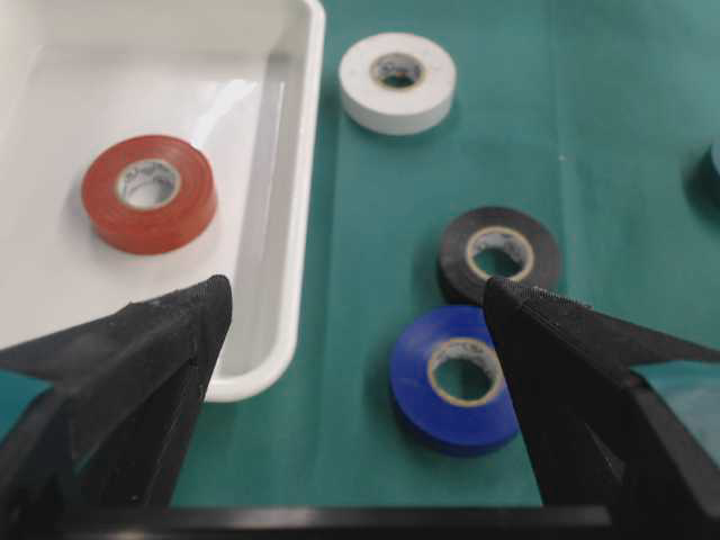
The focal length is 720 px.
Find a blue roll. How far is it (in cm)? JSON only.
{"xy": [458, 426], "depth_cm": 33.9}
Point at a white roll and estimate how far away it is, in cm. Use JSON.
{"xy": [398, 78], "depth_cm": 49.0}
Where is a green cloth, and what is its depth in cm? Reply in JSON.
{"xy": [581, 126], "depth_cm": 47.0}
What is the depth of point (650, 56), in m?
0.506
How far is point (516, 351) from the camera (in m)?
0.144
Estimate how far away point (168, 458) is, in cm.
13.0
